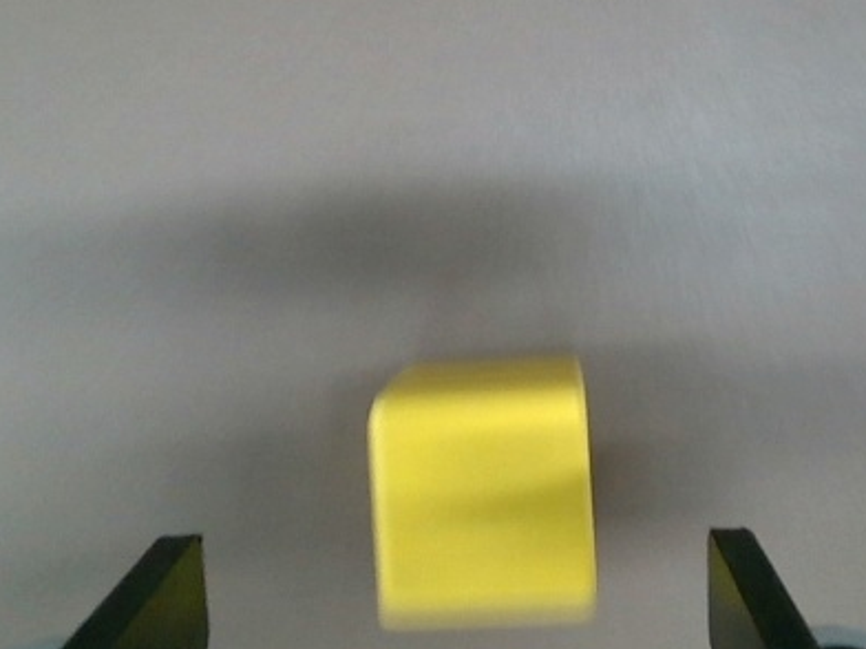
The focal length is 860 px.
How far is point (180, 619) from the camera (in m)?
0.137
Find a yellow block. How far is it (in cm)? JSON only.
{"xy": [482, 486], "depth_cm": 19.5}
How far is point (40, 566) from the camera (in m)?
0.245
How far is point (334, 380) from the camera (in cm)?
24.1
